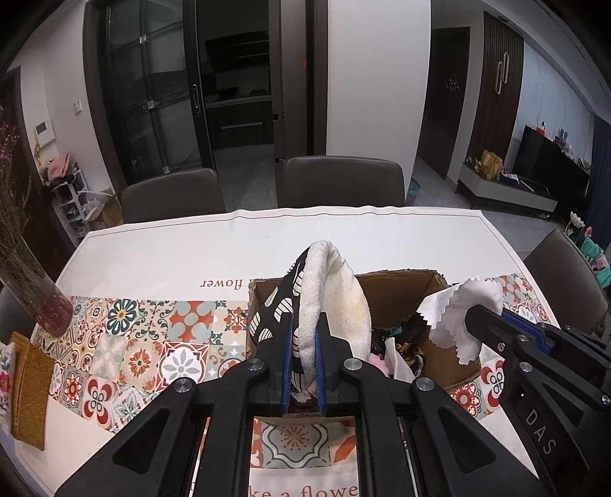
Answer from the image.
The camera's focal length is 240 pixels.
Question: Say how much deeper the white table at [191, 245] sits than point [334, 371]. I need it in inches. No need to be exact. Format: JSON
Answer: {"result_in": 19}

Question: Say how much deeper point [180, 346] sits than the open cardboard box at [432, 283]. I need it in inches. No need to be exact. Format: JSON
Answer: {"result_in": 3}

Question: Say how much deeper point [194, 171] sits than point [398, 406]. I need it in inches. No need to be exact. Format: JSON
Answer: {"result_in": 22}

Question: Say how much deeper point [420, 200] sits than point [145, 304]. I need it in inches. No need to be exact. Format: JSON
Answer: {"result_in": 67}

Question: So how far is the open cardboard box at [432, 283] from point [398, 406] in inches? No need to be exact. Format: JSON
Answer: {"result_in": 10}

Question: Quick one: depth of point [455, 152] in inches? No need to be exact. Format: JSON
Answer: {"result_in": 86}

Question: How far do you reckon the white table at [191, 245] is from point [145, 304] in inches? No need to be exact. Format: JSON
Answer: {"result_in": 8}

